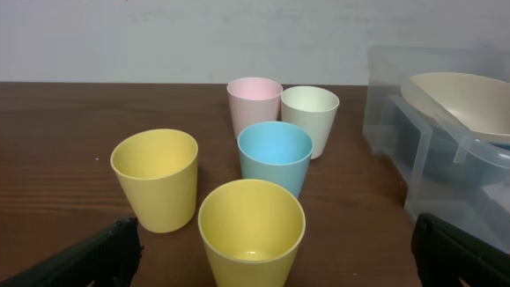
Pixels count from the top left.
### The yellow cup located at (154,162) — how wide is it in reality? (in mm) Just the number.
66

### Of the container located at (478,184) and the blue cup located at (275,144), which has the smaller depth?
container

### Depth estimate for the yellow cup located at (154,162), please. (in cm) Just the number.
29.4

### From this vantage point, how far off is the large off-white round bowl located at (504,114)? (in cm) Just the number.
39.8

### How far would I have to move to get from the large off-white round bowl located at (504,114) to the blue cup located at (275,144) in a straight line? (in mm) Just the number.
334

